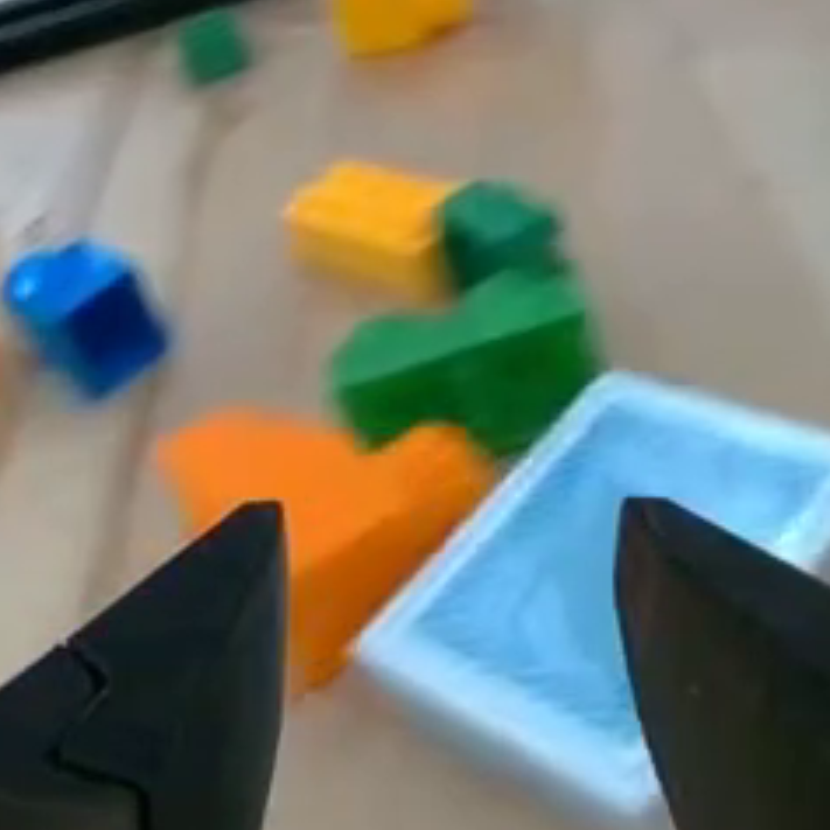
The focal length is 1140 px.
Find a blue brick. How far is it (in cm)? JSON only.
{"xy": [85, 313], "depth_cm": 34.0}
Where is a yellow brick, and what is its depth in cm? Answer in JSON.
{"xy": [365, 218], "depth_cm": 34.4}
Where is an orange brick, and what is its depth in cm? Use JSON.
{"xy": [320, 527], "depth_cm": 23.2}
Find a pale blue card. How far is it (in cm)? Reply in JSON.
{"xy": [551, 569], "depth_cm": 22.2}
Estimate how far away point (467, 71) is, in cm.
45.9
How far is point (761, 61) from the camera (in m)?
0.39
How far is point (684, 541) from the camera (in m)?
0.09
